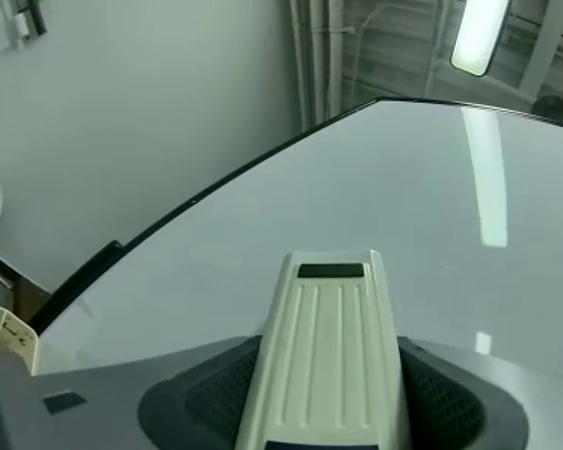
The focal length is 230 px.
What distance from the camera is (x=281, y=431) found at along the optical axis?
2.46 inches

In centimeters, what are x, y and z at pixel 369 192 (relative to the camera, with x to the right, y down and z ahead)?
(8.2, -3.1, 20.3)

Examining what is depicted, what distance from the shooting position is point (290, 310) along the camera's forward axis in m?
0.108

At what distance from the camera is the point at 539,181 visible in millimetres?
133

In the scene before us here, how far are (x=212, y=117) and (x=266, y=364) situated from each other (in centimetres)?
189.4

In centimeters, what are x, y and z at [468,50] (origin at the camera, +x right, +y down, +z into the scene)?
(83.9, -85.1, 69.1)

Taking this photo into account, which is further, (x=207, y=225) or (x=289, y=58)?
(x=289, y=58)

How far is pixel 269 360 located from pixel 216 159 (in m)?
1.978

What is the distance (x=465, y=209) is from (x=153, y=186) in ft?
6.236

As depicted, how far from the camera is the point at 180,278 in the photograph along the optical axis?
7.80 inches

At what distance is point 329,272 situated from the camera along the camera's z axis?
11.9 cm

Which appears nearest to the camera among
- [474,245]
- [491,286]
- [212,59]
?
[491,286]

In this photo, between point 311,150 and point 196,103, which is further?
point 196,103

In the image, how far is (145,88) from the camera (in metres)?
1.286

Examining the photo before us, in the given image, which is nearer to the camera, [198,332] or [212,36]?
[198,332]

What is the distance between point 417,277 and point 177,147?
1846mm

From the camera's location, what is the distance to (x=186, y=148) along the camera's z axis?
168.5 centimetres

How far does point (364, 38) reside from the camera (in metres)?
1.396

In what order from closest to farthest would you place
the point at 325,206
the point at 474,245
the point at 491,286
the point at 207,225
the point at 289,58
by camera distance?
the point at 491,286 < the point at 474,245 < the point at 325,206 < the point at 207,225 < the point at 289,58

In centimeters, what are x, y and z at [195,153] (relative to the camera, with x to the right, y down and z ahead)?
(-68.4, -55.4, 175.1)

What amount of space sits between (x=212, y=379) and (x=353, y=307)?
6.8 centimetres

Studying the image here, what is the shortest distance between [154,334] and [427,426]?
0.181m

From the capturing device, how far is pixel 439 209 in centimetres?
15.7
